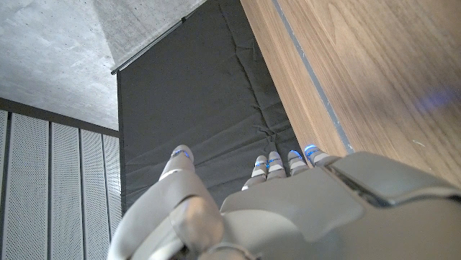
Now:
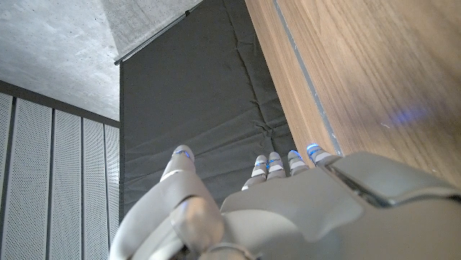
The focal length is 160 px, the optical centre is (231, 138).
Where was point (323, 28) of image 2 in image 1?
[339, 38]
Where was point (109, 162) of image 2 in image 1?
[108, 172]
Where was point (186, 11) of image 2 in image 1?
[183, 18]
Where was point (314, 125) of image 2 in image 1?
[325, 133]
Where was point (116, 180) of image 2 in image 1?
[117, 191]
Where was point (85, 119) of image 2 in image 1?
[83, 130]
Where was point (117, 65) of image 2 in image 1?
[114, 74]
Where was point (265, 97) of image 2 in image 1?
[267, 101]
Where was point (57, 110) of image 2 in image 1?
[54, 123]
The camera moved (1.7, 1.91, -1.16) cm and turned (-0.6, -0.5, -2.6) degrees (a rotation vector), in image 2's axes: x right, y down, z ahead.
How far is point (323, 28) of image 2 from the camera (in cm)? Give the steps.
In image 1: (339, 38)
Lens distortion: small, but non-square pixels can throw off triangulation
Estimated depth ≈ 18.1 cm
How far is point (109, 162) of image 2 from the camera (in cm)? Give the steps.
In image 1: (108, 172)
Lens distortion: small
With the camera's turn undone = (108, 172) rotated by (0.6, 0.5, 2.6) degrees = (109, 165)
Shift in y = 165 - 162 = 3 px, too small to triangulate
Estimated depth ≈ 158.5 cm
